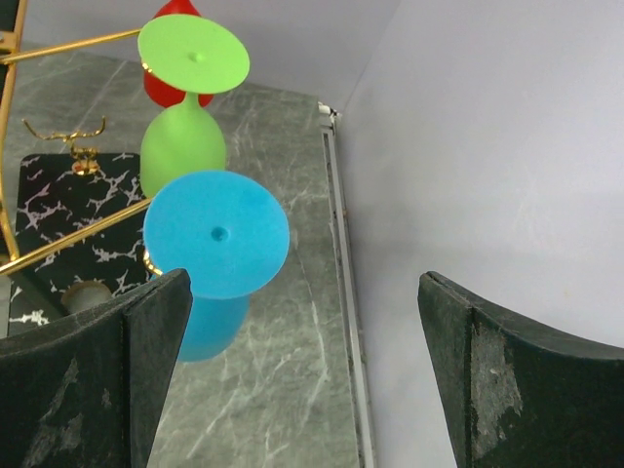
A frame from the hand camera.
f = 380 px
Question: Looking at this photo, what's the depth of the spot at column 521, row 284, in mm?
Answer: 307 mm

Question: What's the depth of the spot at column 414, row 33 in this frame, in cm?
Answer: 49 cm

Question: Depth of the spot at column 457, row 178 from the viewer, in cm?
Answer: 39 cm

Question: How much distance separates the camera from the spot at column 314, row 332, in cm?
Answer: 50 cm

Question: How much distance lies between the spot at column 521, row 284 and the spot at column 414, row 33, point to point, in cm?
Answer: 35 cm

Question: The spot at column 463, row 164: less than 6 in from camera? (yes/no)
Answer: no

